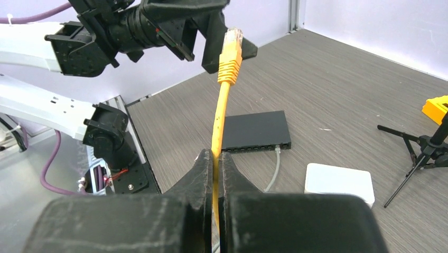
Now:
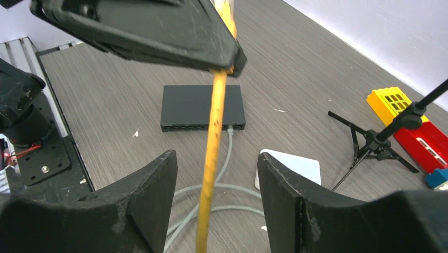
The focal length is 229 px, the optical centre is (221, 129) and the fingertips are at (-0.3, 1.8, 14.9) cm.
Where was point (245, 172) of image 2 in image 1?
[294, 186]
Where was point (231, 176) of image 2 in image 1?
[281, 189]
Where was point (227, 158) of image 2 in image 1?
[275, 173]
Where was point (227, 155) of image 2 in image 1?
[275, 170]
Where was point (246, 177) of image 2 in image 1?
[295, 190]
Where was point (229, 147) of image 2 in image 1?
[276, 163]
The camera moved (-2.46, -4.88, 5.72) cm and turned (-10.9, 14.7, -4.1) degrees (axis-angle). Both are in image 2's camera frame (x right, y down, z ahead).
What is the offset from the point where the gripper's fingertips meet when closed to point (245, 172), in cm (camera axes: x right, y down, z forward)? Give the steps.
In image 1: (294, 186)
Lens distortion: small
With the camera's turn undone = (294, 186) rotated by (10.9, -14.7, 4.1) degrees = (229, 142)
Parallax in y = 142 - 172 = -30 px
Pixels from centre = 142 - 129 = 13 px
Depth = (focal length * move down - pixels from centre * move ahead) / parallax = (229 * (-4.88) - 13 * 5.72) / (-30) = (-1117.52 - 74.36) / (-30) = -1191.88 / (-30) = 39.7 cm
Right of the camera = (x - centre x) * depth / focal length = (245 - 221) * 39.7 / 229 = 4.2 cm
Down from the camera = (y - centre y) * depth / focal length = (172 - 129) * 39.7 / 229 = 7.5 cm
From the fingertips = (right, down, depth) - fingertips = (4.2, 7.5, 39.7) - (-0.3, 1.8, 14.9) = (4.5, 5.7, 24.8) cm
Would closing now pinch that exact spot? no
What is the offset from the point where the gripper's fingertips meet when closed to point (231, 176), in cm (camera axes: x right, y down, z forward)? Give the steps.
In image 1: (281, 189)
Lens distortion: small
With the camera's turn undone = (281, 189) rotated by (10.9, -14.7, 4.1) degrees = (217, 145)
Parallax in y = 145 - 176 = -31 px
Pixels from centre = 145 - 129 = 16 px
Depth = (focal length * move down - pixels from centre * move ahead) / parallax = (229 * (-4.88) - 16 * 5.72) / (-31) = (-1117.52 - 91.52) / (-31) = -1209.04 / (-31) = 39.0 cm
Right of the camera = (x - centre x) * depth / focal length = (231 - 221) * 39.0 / 229 = 1.7 cm
Down from the camera = (y - centre y) * depth / focal length = (176 - 129) * 39.0 / 229 = 8.0 cm
From the fingertips = (right, down, depth) - fingertips = (1.7, 8.0, 39.0) - (-0.3, 1.8, 14.9) = (2.0, 6.2, 24.1) cm
Would closing now pinch that exact spot? no
